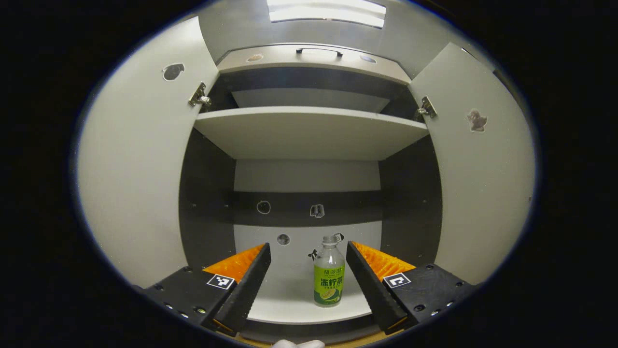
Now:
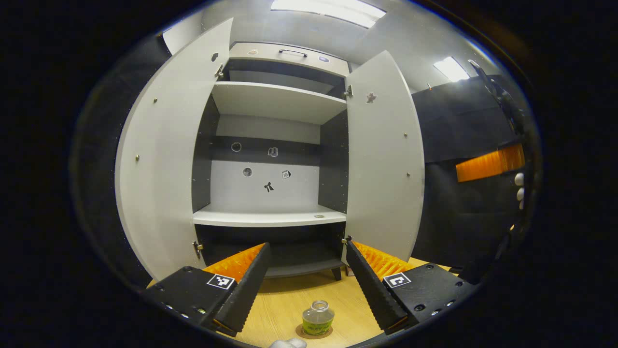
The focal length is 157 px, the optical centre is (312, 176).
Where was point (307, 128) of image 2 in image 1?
[360, 169]
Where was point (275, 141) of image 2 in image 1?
[318, 194]
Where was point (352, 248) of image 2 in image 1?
on the gripper
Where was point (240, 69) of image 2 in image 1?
[244, 88]
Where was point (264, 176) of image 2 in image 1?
[307, 243]
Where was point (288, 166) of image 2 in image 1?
[340, 227]
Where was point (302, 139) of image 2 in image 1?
[356, 186]
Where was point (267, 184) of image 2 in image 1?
[312, 252]
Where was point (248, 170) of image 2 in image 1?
[284, 237]
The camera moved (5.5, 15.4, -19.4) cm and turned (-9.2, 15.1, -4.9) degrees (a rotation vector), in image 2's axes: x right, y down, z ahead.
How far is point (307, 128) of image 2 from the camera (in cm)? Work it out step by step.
In image 1: (360, 169)
Lens distortion: too large to triangulate
Estimated depth ≈ 70.2 cm
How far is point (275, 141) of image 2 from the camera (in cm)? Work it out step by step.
In image 1: (318, 194)
Lens distortion: too large to triangulate
Estimated depth ≈ 64.8 cm
